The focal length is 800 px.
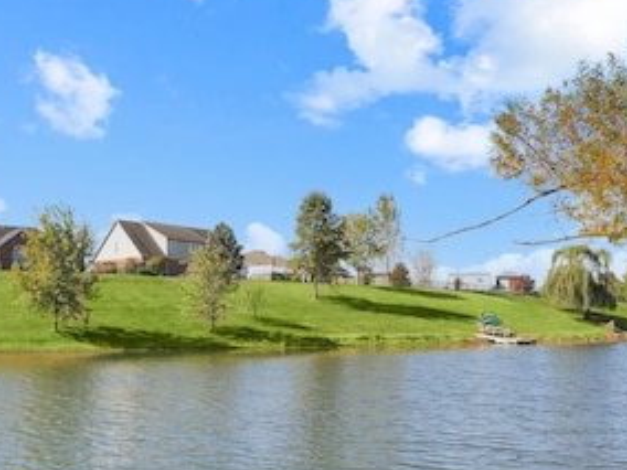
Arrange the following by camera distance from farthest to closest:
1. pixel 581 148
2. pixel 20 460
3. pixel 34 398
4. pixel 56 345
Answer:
pixel 56 345
pixel 34 398
pixel 20 460
pixel 581 148

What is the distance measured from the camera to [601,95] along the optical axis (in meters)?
18.2

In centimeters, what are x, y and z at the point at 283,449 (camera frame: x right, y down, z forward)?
(-90, 665, 2438)

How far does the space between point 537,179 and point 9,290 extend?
72149 millimetres

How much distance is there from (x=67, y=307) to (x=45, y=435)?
43.9m

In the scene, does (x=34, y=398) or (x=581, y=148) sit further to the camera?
(x=34, y=398)

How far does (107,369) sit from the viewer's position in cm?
5136

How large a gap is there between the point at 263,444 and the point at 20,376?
2650 cm

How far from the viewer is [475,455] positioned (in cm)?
2353

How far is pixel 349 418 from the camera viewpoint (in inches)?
1220

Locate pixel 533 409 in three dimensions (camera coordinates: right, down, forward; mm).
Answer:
(9747, 7742, 34442)

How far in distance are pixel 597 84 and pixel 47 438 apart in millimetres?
19836

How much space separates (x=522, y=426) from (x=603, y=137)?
15.0 m

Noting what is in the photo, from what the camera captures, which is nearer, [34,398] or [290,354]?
[34,398]

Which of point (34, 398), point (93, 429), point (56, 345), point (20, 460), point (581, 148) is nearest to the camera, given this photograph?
point (581, 148)

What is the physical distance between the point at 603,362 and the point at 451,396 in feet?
94.1

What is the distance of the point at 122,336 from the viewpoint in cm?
7194

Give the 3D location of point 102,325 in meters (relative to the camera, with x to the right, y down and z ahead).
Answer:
(-19.14, 8.40, 73.76)

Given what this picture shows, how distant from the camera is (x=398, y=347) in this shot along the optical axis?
7727 centimetres

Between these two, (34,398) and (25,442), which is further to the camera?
(34,398)

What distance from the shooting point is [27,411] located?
32263 millimetres

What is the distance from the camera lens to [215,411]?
32586 millimetres

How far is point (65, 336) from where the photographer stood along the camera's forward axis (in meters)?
68.9
